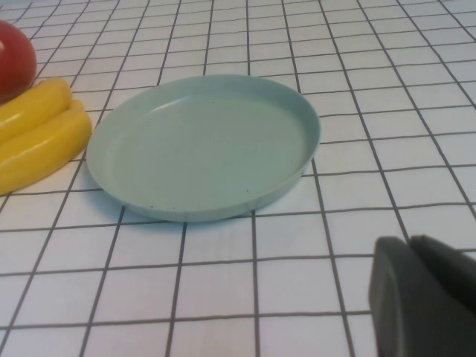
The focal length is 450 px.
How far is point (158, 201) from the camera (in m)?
0.339
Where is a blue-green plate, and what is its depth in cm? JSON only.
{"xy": [204, 149], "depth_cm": 38.3}
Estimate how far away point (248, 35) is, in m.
0.570
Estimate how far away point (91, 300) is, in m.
0.279
